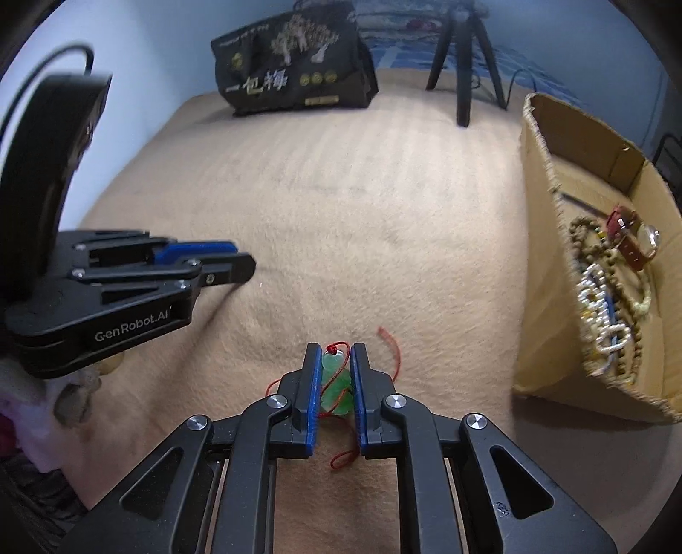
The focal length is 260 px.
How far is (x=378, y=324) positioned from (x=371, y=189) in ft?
0.356

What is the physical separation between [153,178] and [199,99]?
1.087 ft

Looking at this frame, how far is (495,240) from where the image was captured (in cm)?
15.1

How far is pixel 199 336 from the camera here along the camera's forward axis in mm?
157

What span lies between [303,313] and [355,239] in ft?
0.195

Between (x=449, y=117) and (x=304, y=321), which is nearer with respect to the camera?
(x=304, y=321)

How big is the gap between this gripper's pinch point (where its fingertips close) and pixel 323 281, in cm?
4.9

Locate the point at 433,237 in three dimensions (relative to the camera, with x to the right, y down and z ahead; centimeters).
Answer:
(6.4, -3.0, 16.1)

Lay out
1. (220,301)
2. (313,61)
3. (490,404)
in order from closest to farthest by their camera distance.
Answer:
1. (490,404)
2. (220,301)
3. (313,61)

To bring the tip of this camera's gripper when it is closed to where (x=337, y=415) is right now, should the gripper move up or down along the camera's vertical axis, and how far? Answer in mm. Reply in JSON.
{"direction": "down", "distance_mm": 30}

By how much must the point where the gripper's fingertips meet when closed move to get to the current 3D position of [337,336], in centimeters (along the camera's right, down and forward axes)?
(0.0, -0.8, 1.2)

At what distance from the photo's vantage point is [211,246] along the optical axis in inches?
6.20

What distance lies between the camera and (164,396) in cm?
14.1

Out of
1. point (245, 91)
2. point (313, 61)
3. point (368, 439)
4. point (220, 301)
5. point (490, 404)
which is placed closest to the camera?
point (368, 439)

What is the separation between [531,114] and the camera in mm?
121

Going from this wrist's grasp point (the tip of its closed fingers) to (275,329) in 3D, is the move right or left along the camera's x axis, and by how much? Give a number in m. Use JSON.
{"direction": "left", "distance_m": 0.036}

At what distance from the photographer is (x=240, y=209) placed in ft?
0.696

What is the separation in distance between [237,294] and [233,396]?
0.067m

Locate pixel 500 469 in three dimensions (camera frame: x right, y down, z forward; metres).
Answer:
(0.045, 0.051, 0.047)

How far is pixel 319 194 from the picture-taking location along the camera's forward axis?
20.1 centimetres

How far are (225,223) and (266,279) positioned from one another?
8.0cm

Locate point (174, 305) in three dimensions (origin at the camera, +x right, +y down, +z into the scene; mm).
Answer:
(-69, 9, 98)

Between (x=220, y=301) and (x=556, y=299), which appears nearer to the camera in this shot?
(x=556, y=299)

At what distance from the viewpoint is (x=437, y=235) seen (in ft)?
0.530

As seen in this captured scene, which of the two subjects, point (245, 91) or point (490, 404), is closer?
point (490, 404)

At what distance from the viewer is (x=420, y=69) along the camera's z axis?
0.352 metres

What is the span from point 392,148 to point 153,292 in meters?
0.223
